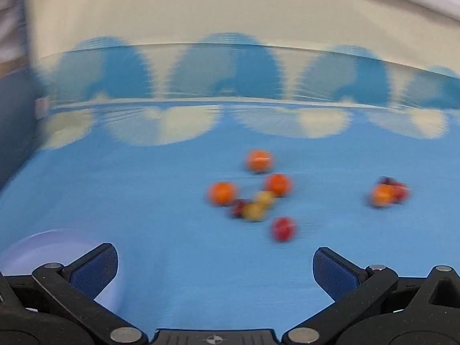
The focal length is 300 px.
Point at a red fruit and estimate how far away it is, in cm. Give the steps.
Pixel: (283, 228)
Endpoints: (283, 217), (283, 242)
Size in pixels = 242 - 217 = 25 px
True size ~ 3.4 cm
Depth = focal length * true size / size in pixels = 300 * 3.4 / 25 = 40.8 cm
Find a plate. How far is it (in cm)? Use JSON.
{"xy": [53, 250], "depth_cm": 36.7}
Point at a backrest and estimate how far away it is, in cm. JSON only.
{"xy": [258, 20], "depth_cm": 60.2}
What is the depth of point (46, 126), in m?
0.651
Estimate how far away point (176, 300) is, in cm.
32.3
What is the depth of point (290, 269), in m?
0.351
